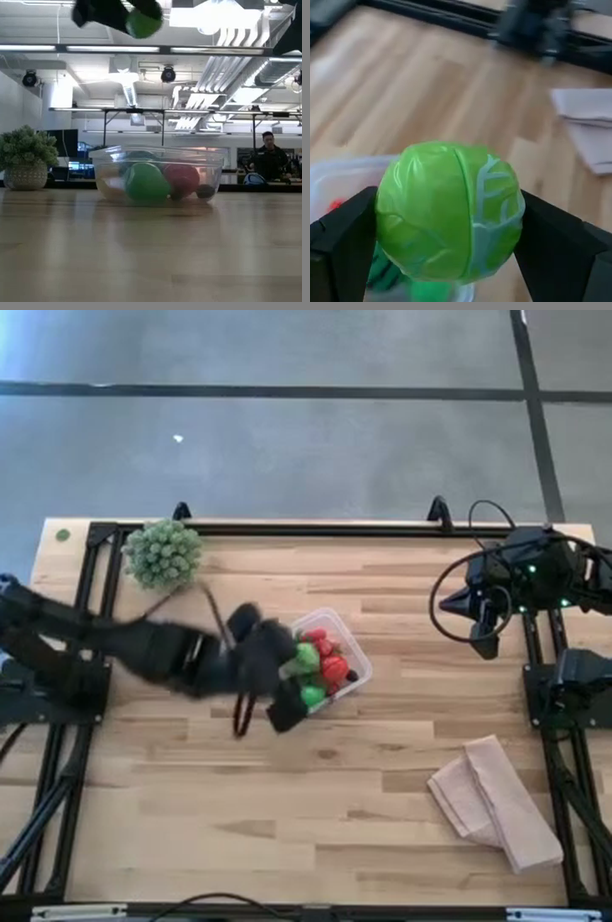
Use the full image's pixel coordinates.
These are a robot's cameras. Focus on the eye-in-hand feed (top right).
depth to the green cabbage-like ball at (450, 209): 8.2 cm
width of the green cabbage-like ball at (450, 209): 4.8 cm
